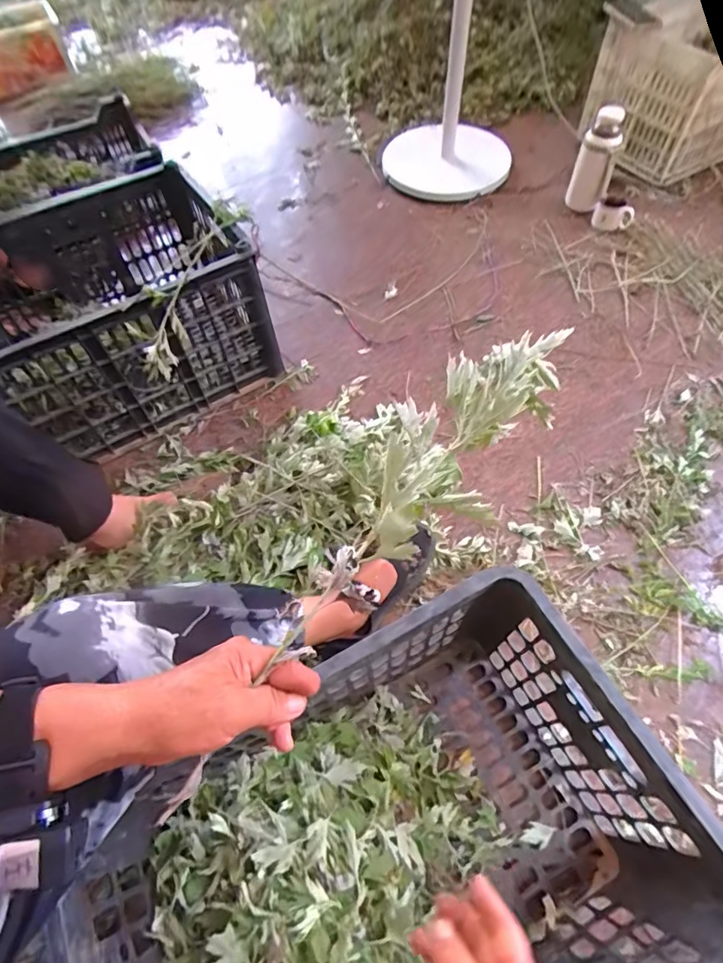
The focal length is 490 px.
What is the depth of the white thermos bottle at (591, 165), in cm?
113.0
